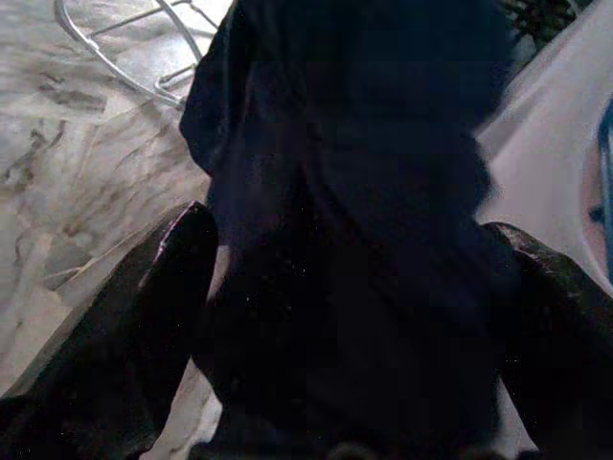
From where the camera sits, does the surface at (194, 208) lie nearer than the dark garment at (355, 192)? Answer: no
quick check: the surface at (126, 119) or the surface at (174, 333) closer to cam? Answer in a sentence. Answer: For the surface at (126, 119) versus the surface at (174, 333), closer to the camera is the surface at (174, 333).
Verify: the surface at (201, 417) has smaller depth from the camera than the surface at (80, 168). Answer: yes
What distance is the surface at (191, 267) from the camera at? Answer in a sentence. Answer: Measured from the camera, the surface at (191, 267) is 8.7 cm away.
